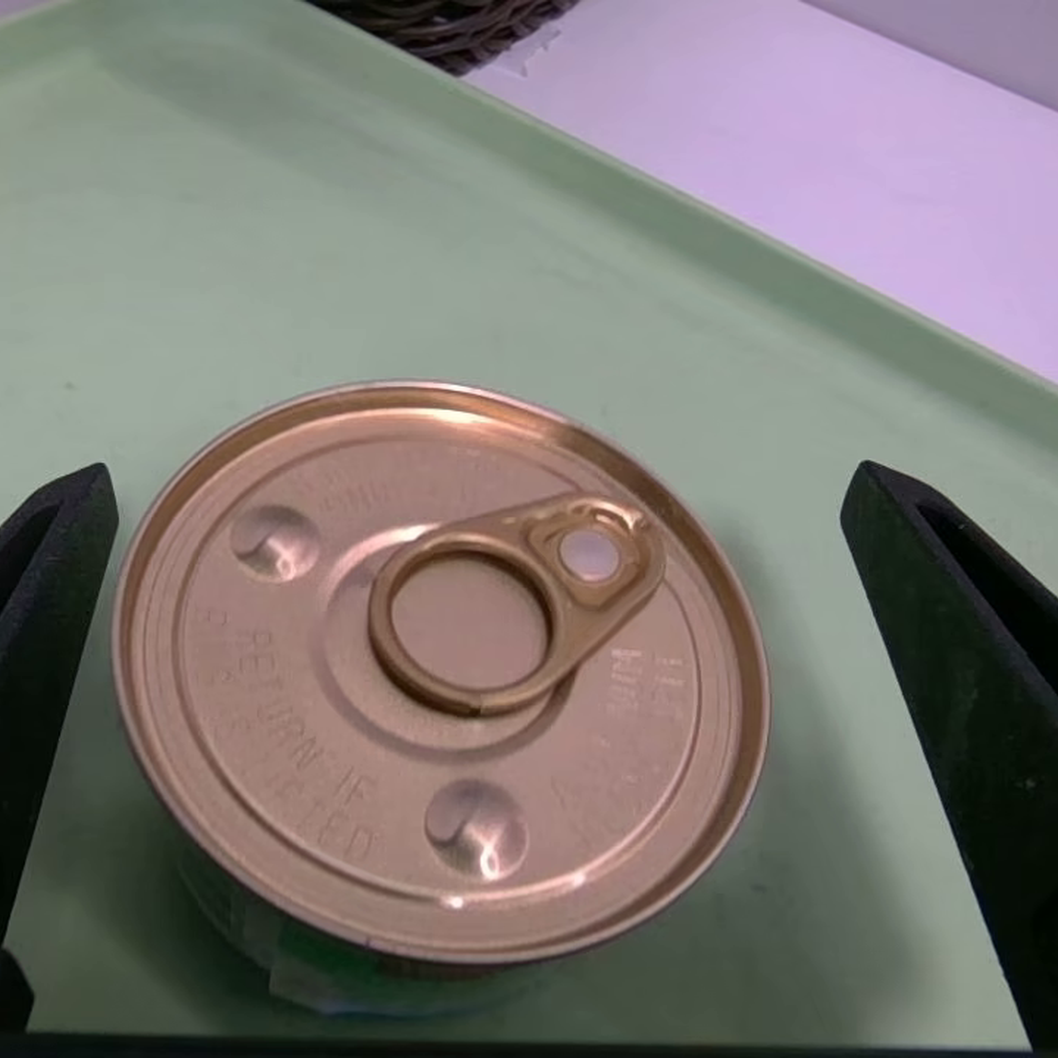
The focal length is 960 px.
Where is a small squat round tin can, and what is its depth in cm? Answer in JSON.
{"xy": [441, 656], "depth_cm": 9.5}
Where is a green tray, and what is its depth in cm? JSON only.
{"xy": [141, 215], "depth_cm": 18.8}
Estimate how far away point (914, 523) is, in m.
0.102
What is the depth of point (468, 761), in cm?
8.8
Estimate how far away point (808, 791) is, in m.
0.130
